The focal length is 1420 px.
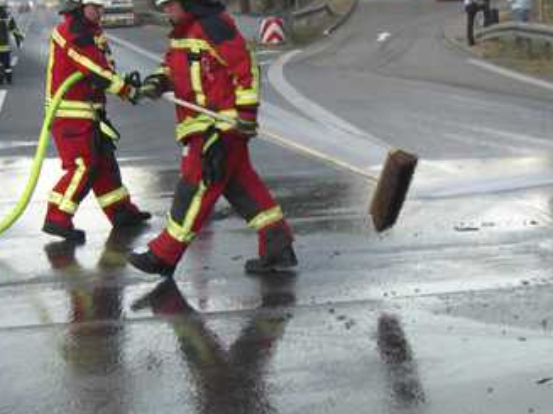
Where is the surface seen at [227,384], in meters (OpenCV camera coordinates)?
(-0.21, 0.76, 6.13)

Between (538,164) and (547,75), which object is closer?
(538,164)

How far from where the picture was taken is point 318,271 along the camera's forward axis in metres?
8.56

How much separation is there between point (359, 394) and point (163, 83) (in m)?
3.52

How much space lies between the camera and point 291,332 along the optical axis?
7046 millimetres

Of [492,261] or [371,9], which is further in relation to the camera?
[371,9]

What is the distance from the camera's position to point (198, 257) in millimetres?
9270

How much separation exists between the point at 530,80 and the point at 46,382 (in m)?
18.8

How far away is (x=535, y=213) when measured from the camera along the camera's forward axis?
33.5 feet

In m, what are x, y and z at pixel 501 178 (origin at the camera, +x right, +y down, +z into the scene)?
(1.94, -0.25, 12.19)

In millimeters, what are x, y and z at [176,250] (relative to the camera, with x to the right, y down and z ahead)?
(-580, 256, 8366)

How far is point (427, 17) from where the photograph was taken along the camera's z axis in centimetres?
5633

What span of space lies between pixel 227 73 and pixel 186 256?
1447 millimetres

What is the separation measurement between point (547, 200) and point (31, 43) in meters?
44.9

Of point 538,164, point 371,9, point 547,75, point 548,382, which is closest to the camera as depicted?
point 548,382

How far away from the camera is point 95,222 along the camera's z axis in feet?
36.8

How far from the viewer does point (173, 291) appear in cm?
820

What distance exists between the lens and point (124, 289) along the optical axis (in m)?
8.36

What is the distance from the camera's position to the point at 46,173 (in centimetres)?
1462

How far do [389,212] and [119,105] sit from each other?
14385 millimetres

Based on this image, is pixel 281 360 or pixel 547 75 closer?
pixel 281 360

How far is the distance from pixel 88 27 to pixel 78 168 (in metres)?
1.02

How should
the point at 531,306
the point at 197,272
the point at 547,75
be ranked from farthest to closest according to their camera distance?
the point at 547,75, the point at 197,272, the point at 531,306
